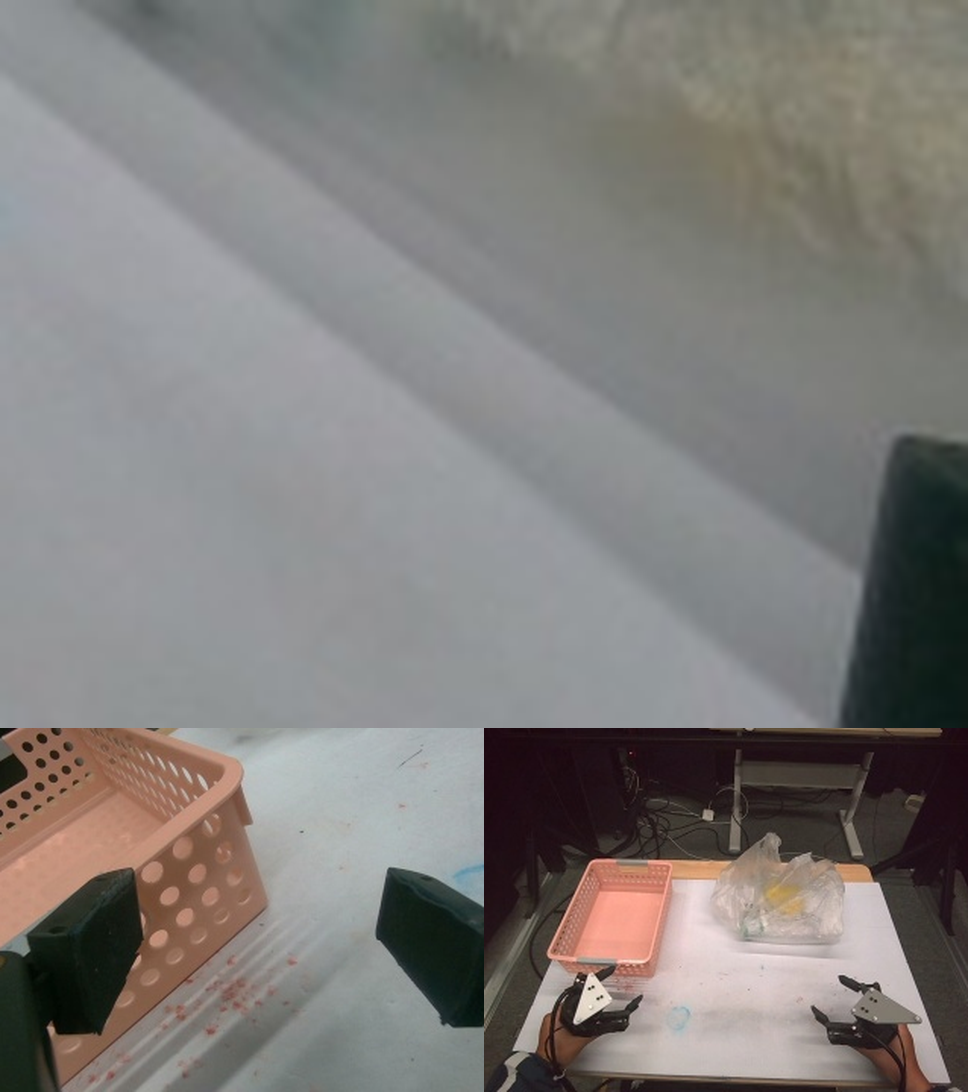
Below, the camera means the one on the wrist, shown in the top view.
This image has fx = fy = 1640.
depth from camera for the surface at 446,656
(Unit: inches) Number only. 8.1
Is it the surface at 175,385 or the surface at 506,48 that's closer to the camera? surface at 175,385
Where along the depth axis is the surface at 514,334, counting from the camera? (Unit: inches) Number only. 10.6
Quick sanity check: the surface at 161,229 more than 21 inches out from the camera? no
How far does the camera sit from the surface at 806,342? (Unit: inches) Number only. 9.9
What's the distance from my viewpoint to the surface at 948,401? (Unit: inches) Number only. 9.4
